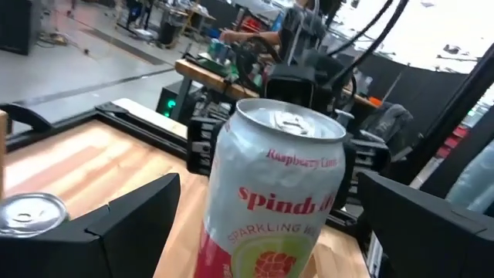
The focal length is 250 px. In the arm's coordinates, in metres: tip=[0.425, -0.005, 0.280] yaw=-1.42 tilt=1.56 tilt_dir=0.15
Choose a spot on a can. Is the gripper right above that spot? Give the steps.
Can: pixel (279, 192)
Where the gripper would land: below the picture
Error right in the picture: about 0.002 m
Error up in the picture: about -0.009 m (measured parallel to the ground, though from here the point appears above the landing spot)
Picture right, in the arm's axes = (cos(yaw), sin(yaw)) = (cos(-1.42), sin(-1.42)) = (0.150, -0.989)
Picture up, in the arm's axes = (-sin(yaw), cos(yaw)) = (0.989, 0.150)
Move = error right * picture right + error up * picture up = 0.002 * (0.150, -0.989) + (-0.009) * (0.989, 0.150) = (-0.009, -0.003) m
Goal = tip + move = (0.425, -0.005) + (-0.009, -0.003) = (0.416, -0.008) m
Length of the move = sqrt((-0.009)^2 + (-0.003)^2) = 0.009 m
Lined up (within 0.02 m)? 0.009 < 0.02, so yes
